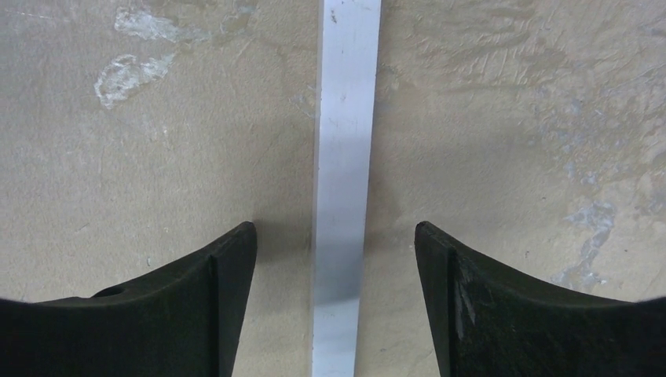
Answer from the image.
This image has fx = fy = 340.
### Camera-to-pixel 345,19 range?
13.1 centimetres

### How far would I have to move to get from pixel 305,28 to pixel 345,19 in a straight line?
1.6 centimetres

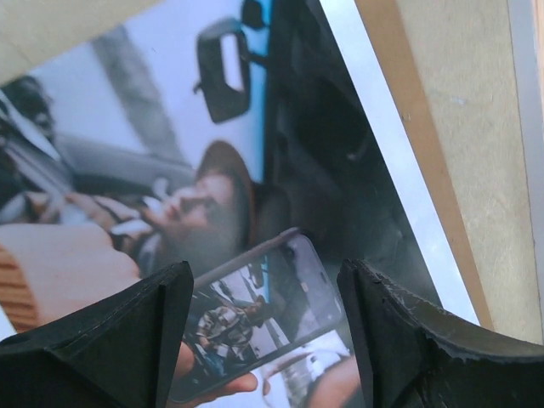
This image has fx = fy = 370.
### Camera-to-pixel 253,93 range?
21.1 centimetres

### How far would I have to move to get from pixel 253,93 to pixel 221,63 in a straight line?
2.5 centimetres

